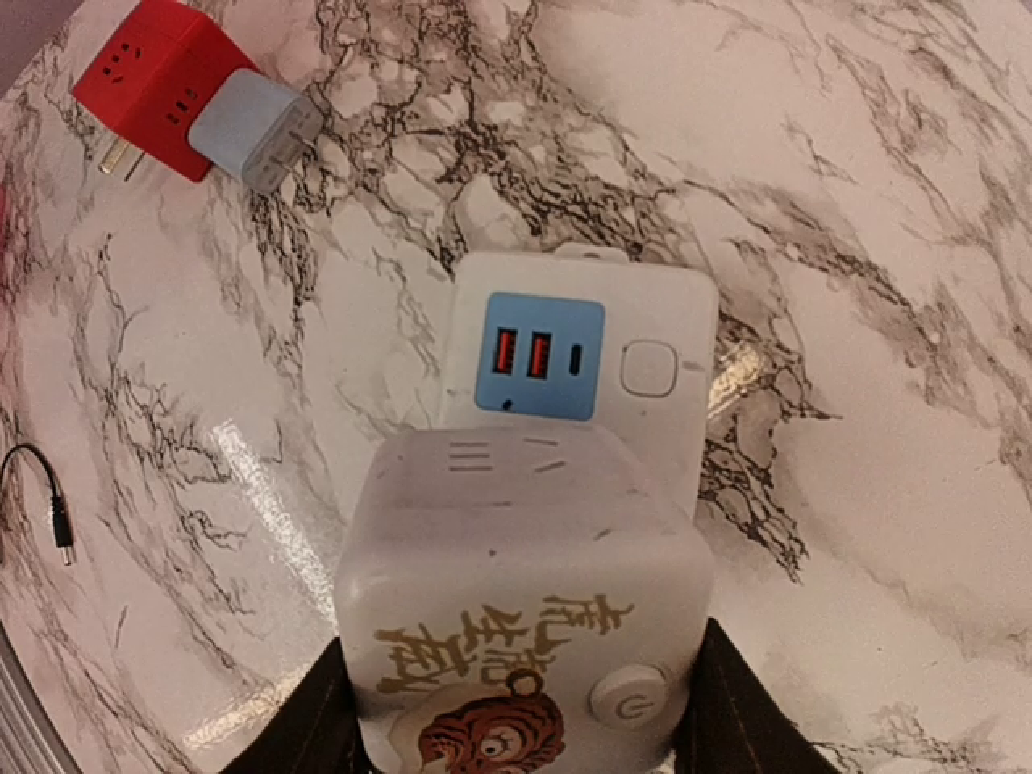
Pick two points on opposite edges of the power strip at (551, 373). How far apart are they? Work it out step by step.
Real size ~ 7.6 cm
Opposite edges: (445, 360), (707, 393)
Size in pixels = sqrt((707 - 445)**2 + (393 - 360)**2) = 264 px
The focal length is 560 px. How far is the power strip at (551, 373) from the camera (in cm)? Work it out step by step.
Depth = focal length * real size / size in pixels = 560 * 7.6 / 264 = 16.1 cm
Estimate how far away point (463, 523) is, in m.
0.08
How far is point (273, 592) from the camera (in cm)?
19.5
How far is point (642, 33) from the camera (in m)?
0.19
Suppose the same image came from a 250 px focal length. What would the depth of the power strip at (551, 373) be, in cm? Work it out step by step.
Depth = focal length * real size / size in pixels = 250 * 7.6 / 264 = 7.2 cm
